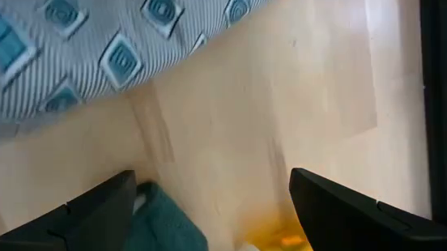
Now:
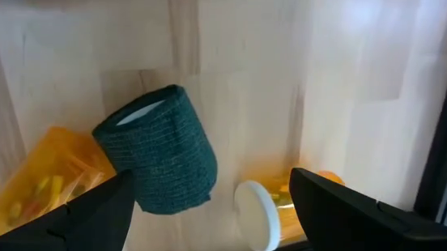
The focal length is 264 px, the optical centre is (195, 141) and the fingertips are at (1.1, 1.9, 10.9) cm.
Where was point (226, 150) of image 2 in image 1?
[217, 218]
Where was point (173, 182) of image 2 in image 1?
out of view
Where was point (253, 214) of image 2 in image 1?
out of view
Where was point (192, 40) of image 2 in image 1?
[160, 132]
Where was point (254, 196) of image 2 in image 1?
out of view
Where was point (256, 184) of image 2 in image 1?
[253, 249]
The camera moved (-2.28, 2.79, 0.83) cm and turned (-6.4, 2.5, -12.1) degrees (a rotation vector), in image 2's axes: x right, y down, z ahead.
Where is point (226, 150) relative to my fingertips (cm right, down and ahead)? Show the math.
Match in image 1: (217, 218)
Lens distortion: small
Corrected for the turn = (217, 218) rotated by (6.4, -2.5, 12.1) degrees = (192, 189)
Disparity in y = 189 - 150 = 39 px
Pixels from centre = 189 - 141 = 48 px
Depth = (focal length * move down - pixels from centre * move ahead) / disparity = (264 * 2.79 - 48 * 0.83) / 39 = (736.56 - 39.84) / 39 = 696.72 / 39 = 17.9 cm
Right of the camera = (x - centre x) * depth / focal length = (226 - 195) * 17.9 / 264 = 2.1 cm
Down from the camera = (y - centre y) * depth / focal length = (150 - 141) * 17.9 / 264 = 0.6 cm
From the fingertips = (right, down, depth) - fingertips = (2.1, 0.6, 17.9) - (1.1, 1.9, 10.9) = (1.0, -1.3, 7.0) cm
Between the fingers? no
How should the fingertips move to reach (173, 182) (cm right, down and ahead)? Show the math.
Match in image 1: out of view, so can't triangulate
Depth by eye: about 12.5 cm
Right of the camera = (x - centre x) * depth / focal length = (173 - 195) * 12.5 / 264 = -1.0 cm
Down from the camera = (y - centre y) * depth / focal length = (182 - 141) * 12.5 / 264 = 1.9 cm
From the fingertips = (right, down, depth) - fingertips = (-1.0, 1.9, 12.5) - (1.1, 1.9, 10.9) = (-2.1, 0.0, 1.6) cm
Between the fingers? maybe
